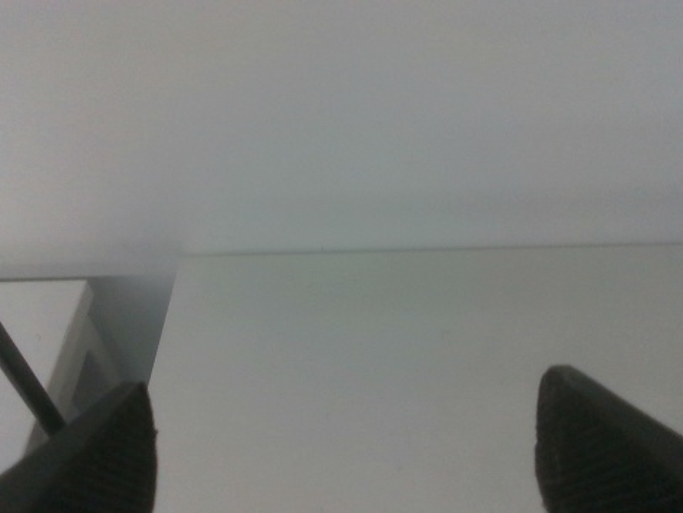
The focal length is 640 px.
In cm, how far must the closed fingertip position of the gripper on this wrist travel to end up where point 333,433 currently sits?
47.6

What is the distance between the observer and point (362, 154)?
64.0 cm

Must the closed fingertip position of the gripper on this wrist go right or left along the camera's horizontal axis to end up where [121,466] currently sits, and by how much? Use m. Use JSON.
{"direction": "left", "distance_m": 0.037}

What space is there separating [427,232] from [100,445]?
63.3 centimetres

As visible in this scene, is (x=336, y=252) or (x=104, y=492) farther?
(x=336, y=252)

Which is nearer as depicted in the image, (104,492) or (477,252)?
(104,492)

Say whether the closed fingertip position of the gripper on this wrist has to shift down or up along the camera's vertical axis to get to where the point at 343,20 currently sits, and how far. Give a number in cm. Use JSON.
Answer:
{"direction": "up", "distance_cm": 22.8}

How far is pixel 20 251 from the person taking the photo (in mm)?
748

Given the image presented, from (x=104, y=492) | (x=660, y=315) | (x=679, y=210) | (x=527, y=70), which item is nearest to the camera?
(x=104, y=492)

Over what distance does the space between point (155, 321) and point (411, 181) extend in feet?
1.285

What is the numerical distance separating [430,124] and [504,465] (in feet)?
1.028

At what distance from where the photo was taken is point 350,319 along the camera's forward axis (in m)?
0.664

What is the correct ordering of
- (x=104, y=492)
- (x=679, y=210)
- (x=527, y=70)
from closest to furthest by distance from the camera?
(x=104, y=492) < (x=527, y=70) < (x=679, y=210)

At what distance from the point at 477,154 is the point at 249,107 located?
0.226 metres

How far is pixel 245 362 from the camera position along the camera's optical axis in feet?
2.091

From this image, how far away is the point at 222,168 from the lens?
655 mm

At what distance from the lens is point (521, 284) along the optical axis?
0.678 metres

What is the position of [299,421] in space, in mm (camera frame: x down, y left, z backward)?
(150, 38, -587)

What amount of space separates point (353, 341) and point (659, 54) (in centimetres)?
37.7

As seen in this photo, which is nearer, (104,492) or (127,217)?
(104,492)

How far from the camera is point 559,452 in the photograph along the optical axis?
108 mm

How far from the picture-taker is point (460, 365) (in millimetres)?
614

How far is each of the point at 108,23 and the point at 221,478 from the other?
40.1 centimetres

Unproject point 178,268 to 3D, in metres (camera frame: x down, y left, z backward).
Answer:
(0.014, 0.193, -0.760)

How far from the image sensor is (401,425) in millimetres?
576

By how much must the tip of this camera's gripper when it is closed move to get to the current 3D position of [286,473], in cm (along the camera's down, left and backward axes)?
(15.8, 5.0, -43.5)

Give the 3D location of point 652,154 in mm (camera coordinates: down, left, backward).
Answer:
(-99, -302, -631)
